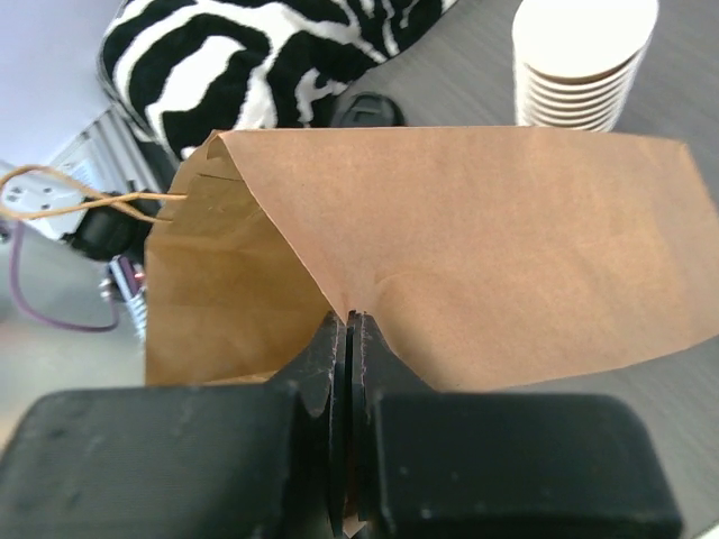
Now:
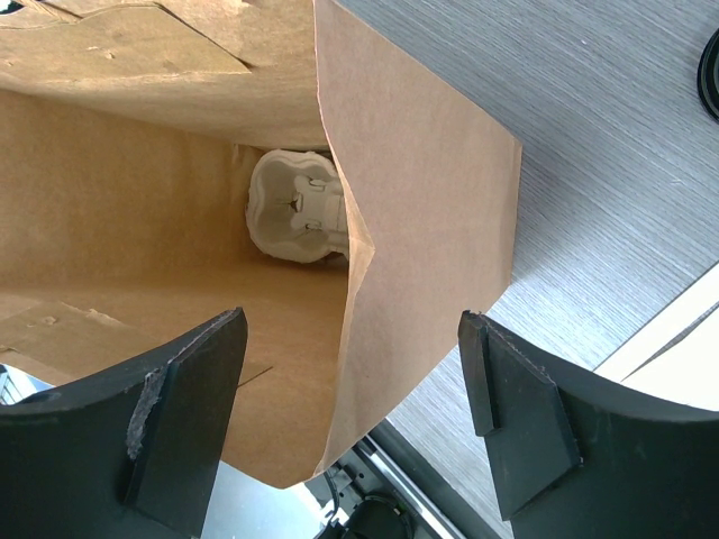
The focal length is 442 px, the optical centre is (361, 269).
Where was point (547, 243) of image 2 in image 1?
hidden
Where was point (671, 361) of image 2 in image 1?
out of view
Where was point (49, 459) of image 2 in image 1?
on the gripper
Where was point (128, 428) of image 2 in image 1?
on the gripper
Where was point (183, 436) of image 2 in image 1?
on the gripper
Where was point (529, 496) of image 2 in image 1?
on the gripper
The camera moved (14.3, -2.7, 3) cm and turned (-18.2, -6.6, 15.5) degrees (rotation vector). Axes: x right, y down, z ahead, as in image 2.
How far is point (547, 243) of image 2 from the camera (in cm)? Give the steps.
Same point in image 1: hidden, so can't triangulate
Estimated depth ≈ 36.6 cm
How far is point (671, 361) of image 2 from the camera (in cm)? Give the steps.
Same point in image 1: out of view, so can't triangulate
Estimated depth ≈ 33.3 cm
